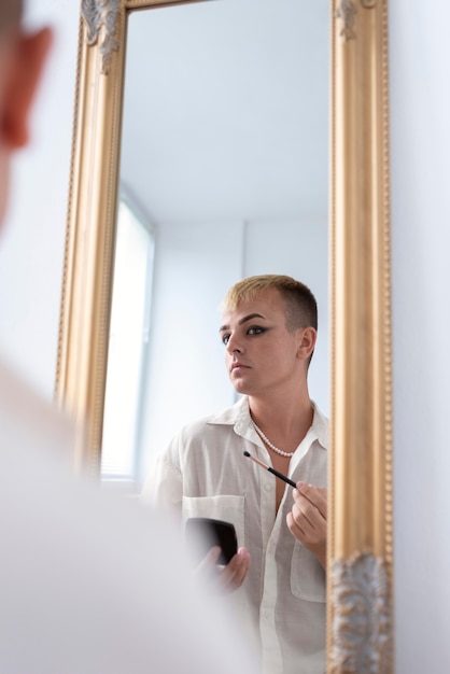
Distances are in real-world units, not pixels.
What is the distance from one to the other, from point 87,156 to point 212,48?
0.31m

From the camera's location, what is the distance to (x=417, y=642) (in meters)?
1.08

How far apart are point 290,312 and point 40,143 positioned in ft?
2.19

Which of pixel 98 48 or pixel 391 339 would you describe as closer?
pixel 391 339

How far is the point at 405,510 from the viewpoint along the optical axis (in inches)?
43.7

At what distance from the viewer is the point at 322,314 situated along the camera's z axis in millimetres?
1174

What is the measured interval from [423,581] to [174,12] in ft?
3.62

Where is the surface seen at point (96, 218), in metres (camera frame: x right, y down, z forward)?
(-0.24, -0.23, 1.36)

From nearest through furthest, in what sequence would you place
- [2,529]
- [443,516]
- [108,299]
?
[2,529] < [443,516] < [108,299]

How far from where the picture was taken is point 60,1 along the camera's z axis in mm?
1541

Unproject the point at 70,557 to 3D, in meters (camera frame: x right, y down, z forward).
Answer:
(-0.05, 0.07, 0.24)

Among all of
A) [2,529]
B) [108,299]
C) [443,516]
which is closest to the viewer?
[2,529]

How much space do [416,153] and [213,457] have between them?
2.02 feet

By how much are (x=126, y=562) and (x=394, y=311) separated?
974mm

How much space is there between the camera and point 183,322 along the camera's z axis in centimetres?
126

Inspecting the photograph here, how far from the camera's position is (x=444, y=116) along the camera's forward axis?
3.92 feet

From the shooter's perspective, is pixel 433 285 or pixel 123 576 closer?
pixel 123 576

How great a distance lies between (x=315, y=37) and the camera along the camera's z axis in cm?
126

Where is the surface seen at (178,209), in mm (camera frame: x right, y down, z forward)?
(-85, -230, 1292)

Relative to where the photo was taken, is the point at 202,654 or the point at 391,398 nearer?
the point at 202,654

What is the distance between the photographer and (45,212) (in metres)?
1.46

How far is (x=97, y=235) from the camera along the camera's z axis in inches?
53.2

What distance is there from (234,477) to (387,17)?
0.83 meters
